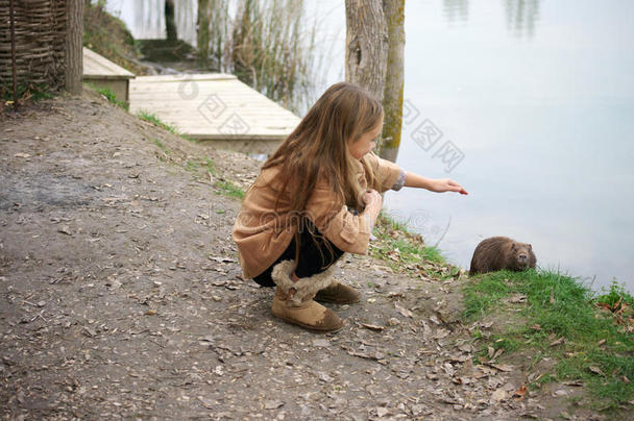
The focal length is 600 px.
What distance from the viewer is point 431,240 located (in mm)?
5715

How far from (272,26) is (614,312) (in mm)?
7223

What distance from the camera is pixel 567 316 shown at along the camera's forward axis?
2.85 metres

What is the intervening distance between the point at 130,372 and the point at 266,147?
443cm

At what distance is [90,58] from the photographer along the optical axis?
23.3 feet

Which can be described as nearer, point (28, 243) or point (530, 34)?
point (28, 243)

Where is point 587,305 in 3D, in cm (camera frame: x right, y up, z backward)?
(135, -48, -300)

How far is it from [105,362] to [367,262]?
1.98 metres

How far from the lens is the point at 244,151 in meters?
6.66

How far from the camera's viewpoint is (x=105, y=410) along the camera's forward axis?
85.6 inches

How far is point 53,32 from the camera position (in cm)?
512

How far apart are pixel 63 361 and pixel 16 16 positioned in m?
3.54

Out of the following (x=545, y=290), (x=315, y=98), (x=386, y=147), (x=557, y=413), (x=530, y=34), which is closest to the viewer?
(x=557, y=413)

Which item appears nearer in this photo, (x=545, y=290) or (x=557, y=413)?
(x=557, y=413)

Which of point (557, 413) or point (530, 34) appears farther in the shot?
point (530, 34)

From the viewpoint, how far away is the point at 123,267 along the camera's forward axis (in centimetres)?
314

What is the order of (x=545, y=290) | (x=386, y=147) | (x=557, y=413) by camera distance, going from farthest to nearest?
(x=386, y=147) → (x=545, y=290) → (x=557, y=413)

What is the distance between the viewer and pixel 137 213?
371 centimetres

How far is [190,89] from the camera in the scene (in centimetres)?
800

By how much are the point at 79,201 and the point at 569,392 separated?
2.93 meters

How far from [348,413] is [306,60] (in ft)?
25.0

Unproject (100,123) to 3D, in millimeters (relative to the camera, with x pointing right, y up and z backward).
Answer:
(-1783, 717, -4942)

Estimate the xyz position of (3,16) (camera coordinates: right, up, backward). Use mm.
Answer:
(-2484, 1542, -4755)
